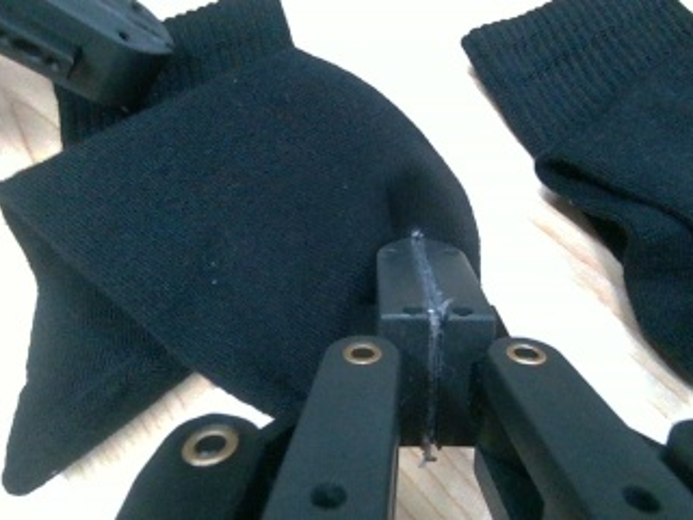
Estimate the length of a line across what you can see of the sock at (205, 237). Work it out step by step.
True span ≈ 9.2 cm
Edges: (31, 358), (395, 108)
Span in pixels = √((395 - 31)² + (358 - 108)²) = 442 px
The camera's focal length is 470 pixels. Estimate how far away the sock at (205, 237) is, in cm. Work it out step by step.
Distance from the camera = focal length · true span / span in pixels = 470 · 9.2 / 442 = 9.8 cm
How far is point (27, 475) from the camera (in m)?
0.082
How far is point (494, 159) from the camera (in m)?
0.131
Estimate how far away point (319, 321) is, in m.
0.087
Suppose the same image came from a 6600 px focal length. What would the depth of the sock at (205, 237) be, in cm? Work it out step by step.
Distance from the camera = focal length · true span / span in pixels = 6600 · 9.2 / 442 = 137.4 cm
